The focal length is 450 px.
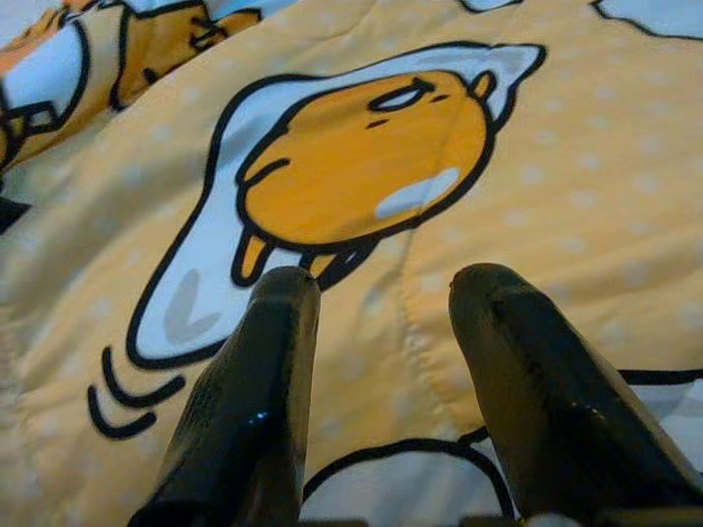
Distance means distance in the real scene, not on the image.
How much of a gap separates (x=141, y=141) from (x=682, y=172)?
0.272 metres

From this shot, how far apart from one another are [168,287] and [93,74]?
0.187m

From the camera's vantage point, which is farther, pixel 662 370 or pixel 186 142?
pixel 186 142

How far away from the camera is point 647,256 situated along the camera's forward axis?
188 mm

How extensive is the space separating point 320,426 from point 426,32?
264mm

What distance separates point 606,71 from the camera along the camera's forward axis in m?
0.246

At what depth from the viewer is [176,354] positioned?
0.653 ft

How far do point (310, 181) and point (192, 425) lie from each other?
0.609ft

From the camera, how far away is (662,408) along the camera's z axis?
0.603 ft

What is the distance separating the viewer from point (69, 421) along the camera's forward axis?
7.96 inches

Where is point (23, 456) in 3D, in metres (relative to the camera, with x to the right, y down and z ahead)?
(-0.144, 0.085, 0.203)

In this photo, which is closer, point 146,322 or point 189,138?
point 146,322

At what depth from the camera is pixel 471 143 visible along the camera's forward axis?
23.3 cm

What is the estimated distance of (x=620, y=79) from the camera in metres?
0.241

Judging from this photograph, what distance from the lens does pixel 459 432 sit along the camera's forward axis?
0.631 feet

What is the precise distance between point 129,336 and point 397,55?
0.764ft

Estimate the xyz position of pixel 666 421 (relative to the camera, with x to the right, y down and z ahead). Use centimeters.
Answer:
(13.6, 6.4, 18.5)

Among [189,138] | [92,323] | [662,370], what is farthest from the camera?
[189,138]

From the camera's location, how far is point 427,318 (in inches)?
7.56

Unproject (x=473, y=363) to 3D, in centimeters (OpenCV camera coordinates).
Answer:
(2.8, 2.1, 9.5)

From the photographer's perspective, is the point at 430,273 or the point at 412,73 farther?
the point at 412,73

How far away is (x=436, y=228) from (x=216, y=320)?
4.32 inches

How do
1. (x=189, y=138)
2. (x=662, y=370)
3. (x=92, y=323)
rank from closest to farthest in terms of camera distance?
(x=662, y=370), (x=92, y=323), (x=189, y=138)
